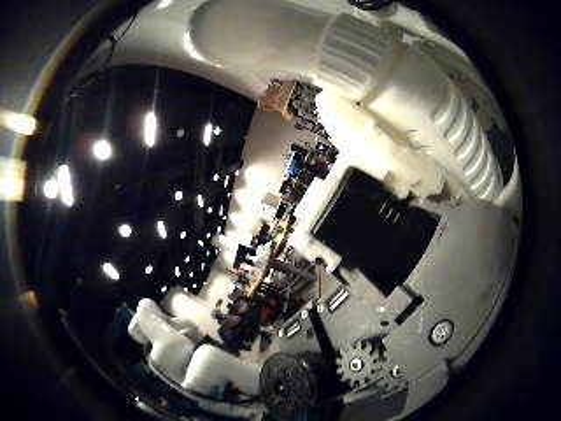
**The spot at 262,272 further away than the spot at 223,135? (Y/N)**
N

**Let me know the depth of the spot at 258,195. Answer in meters. Reply in plain English.**
About 6.51 m from the camera.

**What's the distance between the spot at 258,195 and the spot at 195,114, in meters? Reply in plain English.**
Just about 4.38 m.

**Compute the depth of the spot at 195,114 in camera coordinates. Answer in meters. Reply in plain English.**
Approximately 2.91 m.

